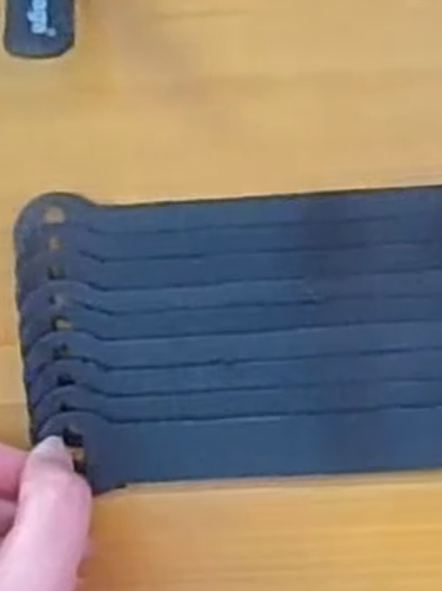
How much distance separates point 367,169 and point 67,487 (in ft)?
0.411

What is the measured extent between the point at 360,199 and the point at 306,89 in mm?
35

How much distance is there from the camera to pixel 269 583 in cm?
31.9

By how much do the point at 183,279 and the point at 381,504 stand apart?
0.296 feet

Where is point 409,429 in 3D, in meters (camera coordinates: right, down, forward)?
(0.055, 0.039, 0.305)

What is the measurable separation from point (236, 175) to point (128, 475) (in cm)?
9.5

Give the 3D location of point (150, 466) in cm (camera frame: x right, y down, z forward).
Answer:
(-2.2, 5.2, 31.9)

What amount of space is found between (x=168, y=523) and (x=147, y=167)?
107 mm

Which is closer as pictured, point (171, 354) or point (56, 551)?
point (56, 551)

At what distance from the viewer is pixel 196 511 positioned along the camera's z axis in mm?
321

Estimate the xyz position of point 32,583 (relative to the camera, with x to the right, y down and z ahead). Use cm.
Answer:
(-5.0, 7.6, 27.8)

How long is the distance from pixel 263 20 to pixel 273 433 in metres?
0.120

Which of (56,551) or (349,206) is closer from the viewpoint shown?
(56,551)

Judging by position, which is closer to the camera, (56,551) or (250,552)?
(56,551)

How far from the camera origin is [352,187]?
0.315 meters

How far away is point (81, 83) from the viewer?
0.331m

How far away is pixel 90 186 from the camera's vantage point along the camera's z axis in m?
0.327

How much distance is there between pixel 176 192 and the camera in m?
0.324

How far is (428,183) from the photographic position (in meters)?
0.309

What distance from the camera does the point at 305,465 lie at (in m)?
0.312

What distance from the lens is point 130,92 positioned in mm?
329
